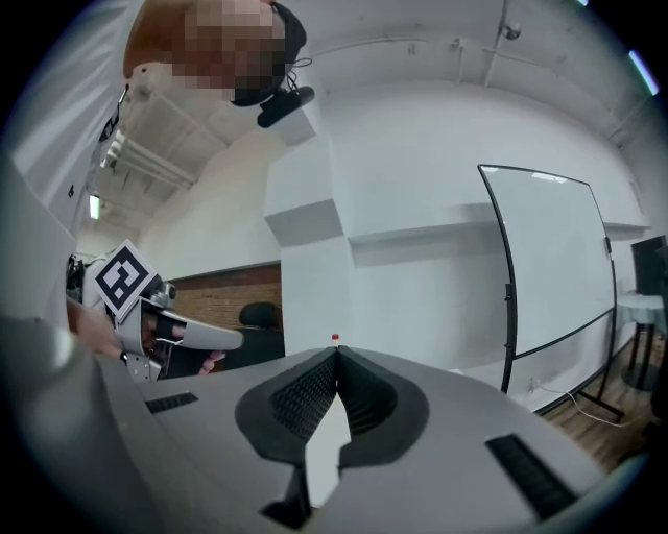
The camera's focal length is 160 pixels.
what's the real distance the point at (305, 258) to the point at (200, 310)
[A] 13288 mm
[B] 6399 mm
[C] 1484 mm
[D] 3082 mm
C
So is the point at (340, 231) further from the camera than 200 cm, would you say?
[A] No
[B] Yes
A
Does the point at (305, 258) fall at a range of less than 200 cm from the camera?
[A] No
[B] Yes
B
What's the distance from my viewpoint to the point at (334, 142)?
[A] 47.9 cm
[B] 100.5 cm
B
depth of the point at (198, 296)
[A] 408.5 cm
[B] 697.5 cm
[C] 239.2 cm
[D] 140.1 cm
D
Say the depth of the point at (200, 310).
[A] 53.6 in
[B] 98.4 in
A
